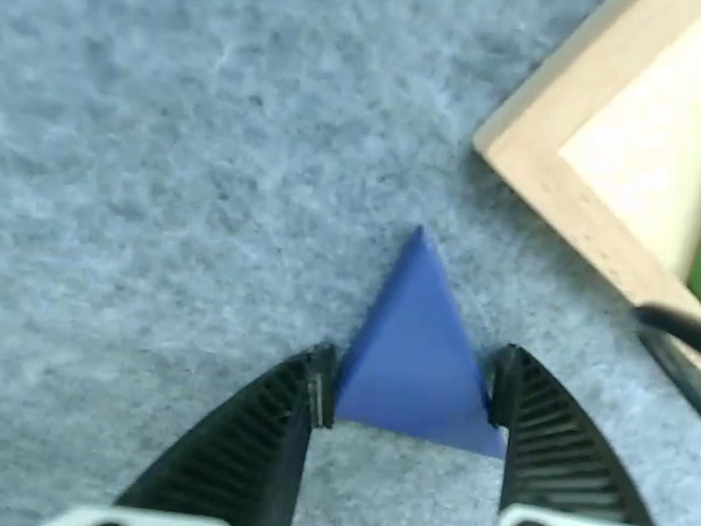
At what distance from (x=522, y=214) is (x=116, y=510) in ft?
0.275

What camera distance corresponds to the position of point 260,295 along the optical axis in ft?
0.351

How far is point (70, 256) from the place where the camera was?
0.099 metres

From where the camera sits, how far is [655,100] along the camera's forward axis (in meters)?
0.088

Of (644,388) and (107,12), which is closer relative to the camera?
(107,12)

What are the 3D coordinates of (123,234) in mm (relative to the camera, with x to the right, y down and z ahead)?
(-41, -5, 97)

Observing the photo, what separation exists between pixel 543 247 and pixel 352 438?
0.066 meters

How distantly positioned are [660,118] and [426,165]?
4.2 centimetres

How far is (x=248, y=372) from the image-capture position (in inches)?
4.62

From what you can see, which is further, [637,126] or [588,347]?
[588,347]

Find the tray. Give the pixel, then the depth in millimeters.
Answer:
[541, 191], 89 millimeters

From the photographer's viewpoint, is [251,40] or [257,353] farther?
[257,353]

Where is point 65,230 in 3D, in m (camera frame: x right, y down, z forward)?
(-0.051, -0.006, 0.096)

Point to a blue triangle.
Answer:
(415,342)

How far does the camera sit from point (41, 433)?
123mm

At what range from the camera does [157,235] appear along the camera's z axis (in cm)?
9.8

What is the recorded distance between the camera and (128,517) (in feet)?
0.239

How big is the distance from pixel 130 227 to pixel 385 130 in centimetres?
4.9

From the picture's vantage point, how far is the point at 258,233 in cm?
9.9
